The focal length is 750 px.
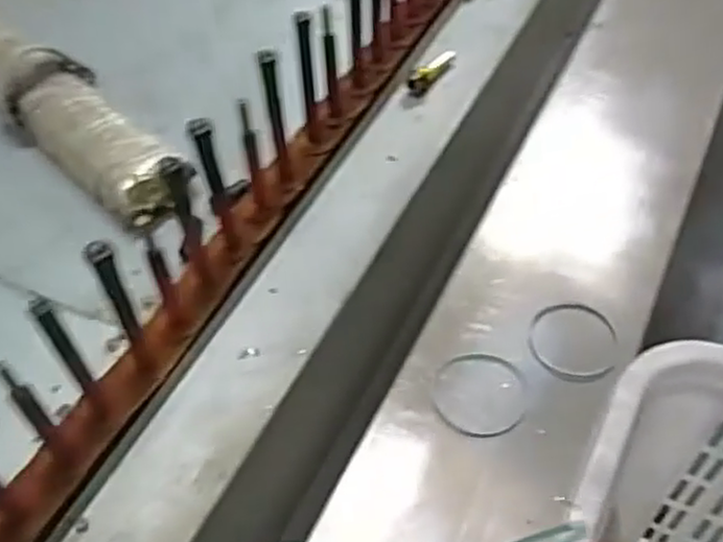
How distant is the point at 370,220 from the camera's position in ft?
2.508

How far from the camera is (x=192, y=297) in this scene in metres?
0.673

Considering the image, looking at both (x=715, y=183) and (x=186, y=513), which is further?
(x=715, y=183)

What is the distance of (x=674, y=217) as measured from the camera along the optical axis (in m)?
0.955

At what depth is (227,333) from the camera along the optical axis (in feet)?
2.217

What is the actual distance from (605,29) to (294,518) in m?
0.946

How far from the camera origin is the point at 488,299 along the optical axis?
0.916 m

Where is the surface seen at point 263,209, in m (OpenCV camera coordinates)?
(-0.093, -0.056, 0.739)

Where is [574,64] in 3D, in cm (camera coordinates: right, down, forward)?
(34.7, -32.8, 123.0)

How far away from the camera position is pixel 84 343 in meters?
0.686

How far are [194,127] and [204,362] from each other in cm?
19.9

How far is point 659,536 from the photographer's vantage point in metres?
0.898

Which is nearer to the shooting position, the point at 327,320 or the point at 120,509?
the point at 120,509

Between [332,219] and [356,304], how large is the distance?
0.099m

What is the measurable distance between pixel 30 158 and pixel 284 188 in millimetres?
341

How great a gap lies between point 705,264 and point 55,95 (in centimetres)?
151.0

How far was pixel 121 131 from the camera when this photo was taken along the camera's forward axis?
0.797 metres

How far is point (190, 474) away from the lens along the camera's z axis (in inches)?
23.16

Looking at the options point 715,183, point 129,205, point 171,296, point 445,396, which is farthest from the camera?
point 715,183

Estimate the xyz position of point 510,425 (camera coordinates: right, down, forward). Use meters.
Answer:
(0.165, 0.173, 0.803)

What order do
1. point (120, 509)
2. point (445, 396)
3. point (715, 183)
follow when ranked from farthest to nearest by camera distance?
point (715, 183) > point (445, 396) > point (120, 509)

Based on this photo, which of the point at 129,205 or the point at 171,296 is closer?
the point at 171,296

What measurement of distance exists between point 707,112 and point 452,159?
0.455 metres
